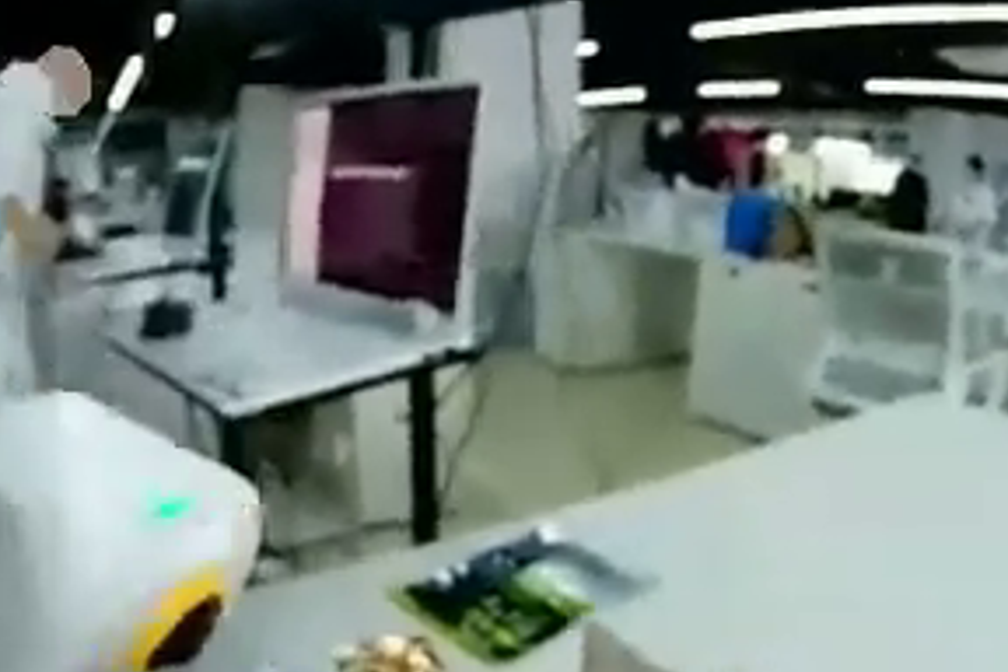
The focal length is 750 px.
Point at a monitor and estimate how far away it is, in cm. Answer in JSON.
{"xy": [379, 159], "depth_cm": 75.8}
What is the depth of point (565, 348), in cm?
384.1
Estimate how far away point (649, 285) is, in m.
3.81
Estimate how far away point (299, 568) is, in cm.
190.8
